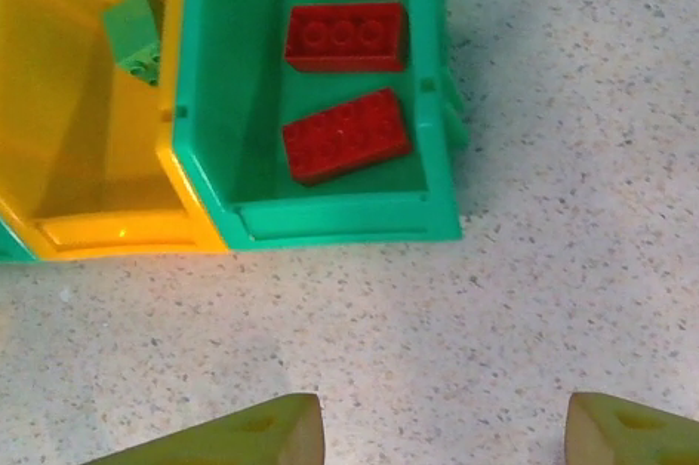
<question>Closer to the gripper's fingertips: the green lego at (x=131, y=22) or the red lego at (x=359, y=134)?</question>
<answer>red lego</answer>
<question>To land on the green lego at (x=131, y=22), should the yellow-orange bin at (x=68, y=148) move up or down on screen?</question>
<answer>up</answer>
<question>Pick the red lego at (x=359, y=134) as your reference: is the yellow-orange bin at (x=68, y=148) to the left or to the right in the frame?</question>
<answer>left</answer>
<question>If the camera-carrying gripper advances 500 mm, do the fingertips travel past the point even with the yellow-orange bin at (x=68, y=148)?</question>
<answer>yep</answer>
